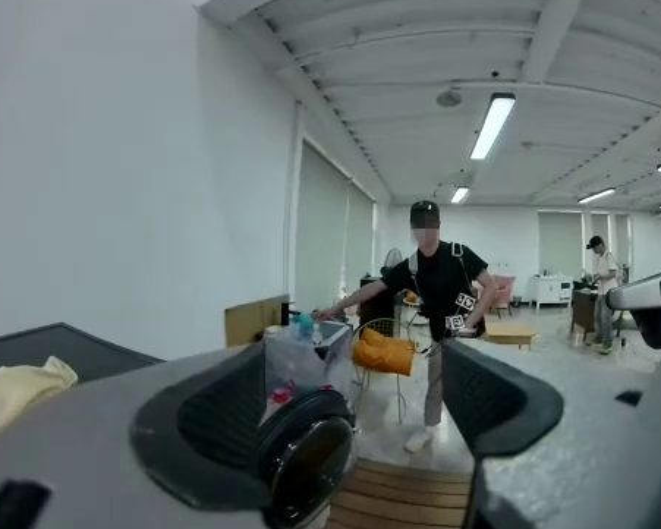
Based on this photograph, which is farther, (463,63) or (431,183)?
(431,183)

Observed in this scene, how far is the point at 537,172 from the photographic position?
270.8 centimetres

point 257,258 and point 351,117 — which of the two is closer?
point 257,258

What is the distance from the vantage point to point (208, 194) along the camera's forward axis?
112.3 cm

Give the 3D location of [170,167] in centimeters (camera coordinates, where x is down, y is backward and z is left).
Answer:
(-43.6, -89.5, 77.6)

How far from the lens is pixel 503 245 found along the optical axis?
4.395 metres

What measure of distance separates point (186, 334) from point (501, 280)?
5728 mm

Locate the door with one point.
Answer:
[302, 459]

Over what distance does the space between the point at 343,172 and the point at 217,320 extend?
9.210 feet

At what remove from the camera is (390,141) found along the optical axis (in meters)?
2.690

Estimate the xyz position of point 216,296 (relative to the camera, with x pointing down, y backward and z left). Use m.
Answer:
(0.194, -1.235, 0.659)

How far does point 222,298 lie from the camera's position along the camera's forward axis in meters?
1.278

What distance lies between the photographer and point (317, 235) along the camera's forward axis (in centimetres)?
272.1

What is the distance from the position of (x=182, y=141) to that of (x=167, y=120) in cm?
12.5

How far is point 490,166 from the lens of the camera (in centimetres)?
287.8

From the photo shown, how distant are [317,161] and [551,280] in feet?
19.928

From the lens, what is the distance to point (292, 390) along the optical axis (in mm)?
1360

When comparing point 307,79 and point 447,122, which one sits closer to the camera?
point 307,79
